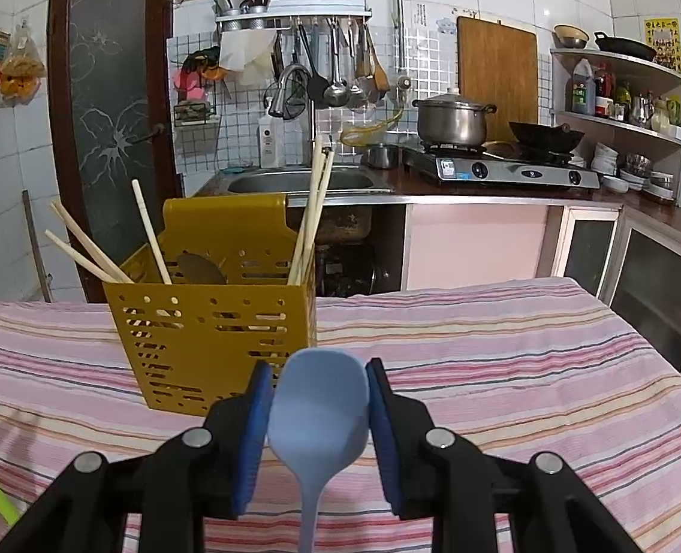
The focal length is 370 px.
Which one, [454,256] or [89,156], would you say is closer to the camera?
[454,256]

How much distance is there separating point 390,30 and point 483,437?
1506mm

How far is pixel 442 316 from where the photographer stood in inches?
15.93

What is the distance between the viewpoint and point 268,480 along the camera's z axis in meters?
0.225

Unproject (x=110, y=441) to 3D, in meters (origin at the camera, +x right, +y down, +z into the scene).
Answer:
(-0.186, 0.137, 0.239)

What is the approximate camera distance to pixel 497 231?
1.132 meters

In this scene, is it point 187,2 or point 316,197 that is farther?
point 187,2

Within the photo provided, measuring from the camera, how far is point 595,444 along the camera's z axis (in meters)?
0.226

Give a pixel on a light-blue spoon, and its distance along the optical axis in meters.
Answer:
[318,407], 0.104 meters

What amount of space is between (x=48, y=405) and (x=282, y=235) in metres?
0.282

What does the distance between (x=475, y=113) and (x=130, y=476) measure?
4.093ft

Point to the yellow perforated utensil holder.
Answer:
(212, 340)

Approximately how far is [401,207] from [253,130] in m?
0.736

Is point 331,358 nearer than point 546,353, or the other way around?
point 331,358

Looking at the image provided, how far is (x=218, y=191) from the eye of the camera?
3.464 feet

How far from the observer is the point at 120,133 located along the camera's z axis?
1.310 meters

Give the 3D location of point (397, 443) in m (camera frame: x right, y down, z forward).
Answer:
(0.013, 0.038, 0.078)

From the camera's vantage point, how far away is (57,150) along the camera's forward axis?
1265 millimetres

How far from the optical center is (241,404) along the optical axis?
0.301 feet
